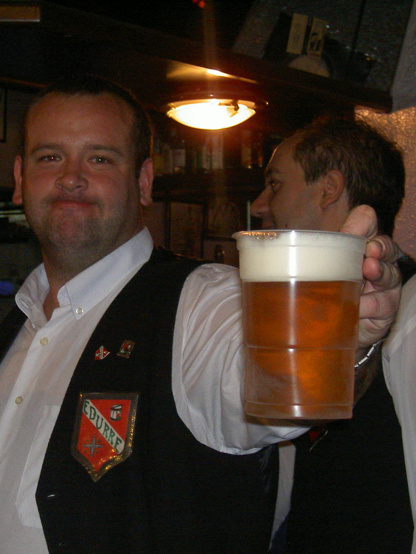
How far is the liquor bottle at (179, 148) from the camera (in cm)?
720.0
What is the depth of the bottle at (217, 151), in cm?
710.0
